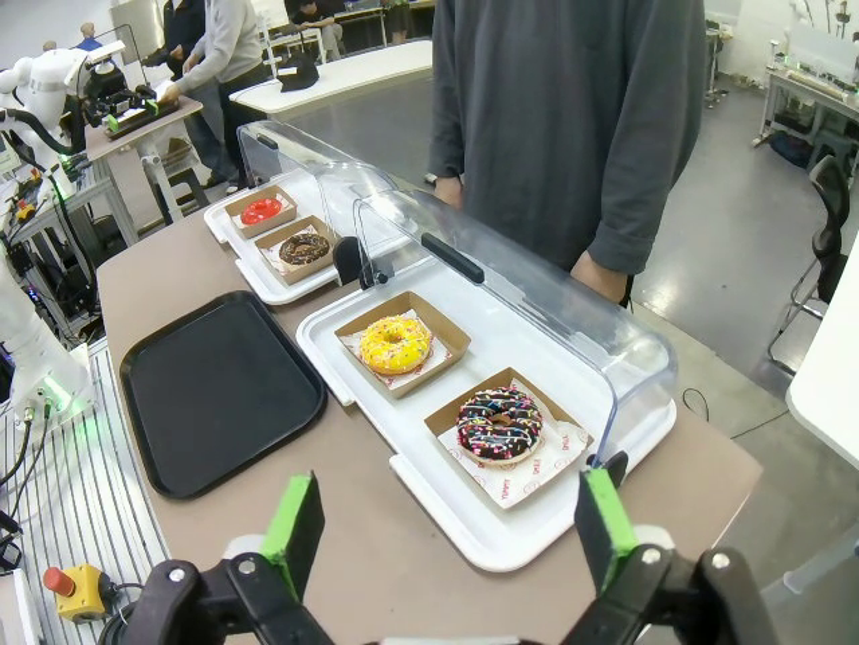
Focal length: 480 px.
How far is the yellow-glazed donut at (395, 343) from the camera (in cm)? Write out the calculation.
Real size ≈ 9.0 cm
Edge pixels: (360, 345), (430, 345)
Size in pixels = 430 - 360 = 70 px
Depth = focal length × real size / size in pixels = 480 × 9.0 / 70 = 61.7 cm
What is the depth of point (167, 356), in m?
0.699
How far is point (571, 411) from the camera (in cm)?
54.7
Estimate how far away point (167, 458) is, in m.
0.559
